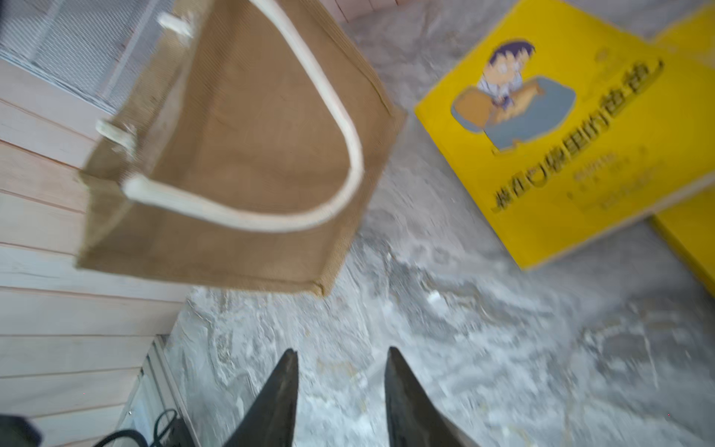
[INFO] camera range to the spot at pixel (525, 132): 8.8 inches
[INFO] nearest pick (the spot at pixel (184, 122), the spot at pixel (397, 317)): the spot at pixel (184, 122)
[INFO] deeper of the spot at pixel (477, 332) and the spot at pixel (60, 272): the spot at pixel (60, 272)
[INFO] the spot at pixel (137, 223) depth value: 6.0 inches
[INFO] lens-to-spot at pixel (330, 249) distance: 12.0 inches
[INFO] the spot at pixel (525, 132) → the spot at pixel (330, 249) length: 8.8 inches
[INFO] distance between the spot at pixel (184, 122) and the spot at pixel (137, 223): 2.6 inches
